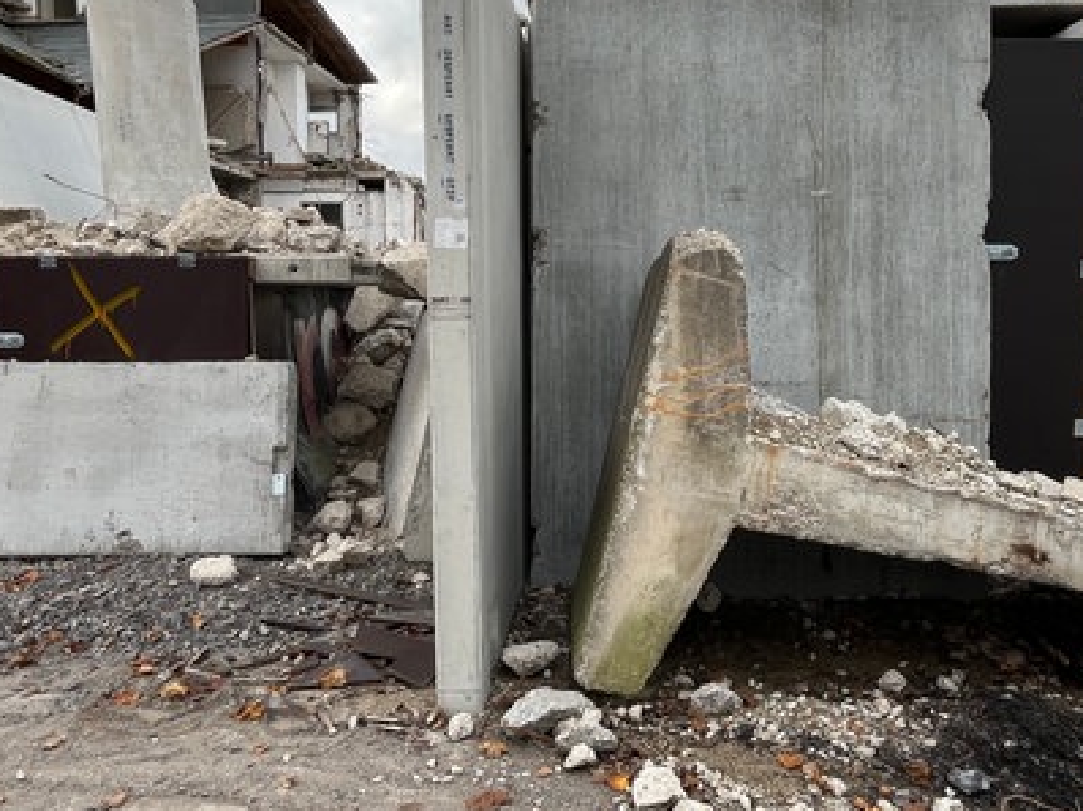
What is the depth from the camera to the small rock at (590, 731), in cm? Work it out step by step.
Opposite edges: (553, 735), (618, 737)
Physical span parallel to the image plane ≈ 21.5 cm
Apparent span = √((618 - 553)² + (737 - 735)²) = 65 px
Focal length ≈ 950 px
Depth = focal length × physical span / apparent span = 950 × 21.5 / 65 = 314.2 cm
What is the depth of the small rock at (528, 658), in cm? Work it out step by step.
Opposite edges: (499, 661), (565, 650)
Physical span parallel to the image plane ≈ 26.5 cm
Apparent span = √((565 - 499)² + (661 - 650)²) = 67 px
Depth = focal length × physical span / apparent span = 950 × 26.5 / 67 = 375.7 cm
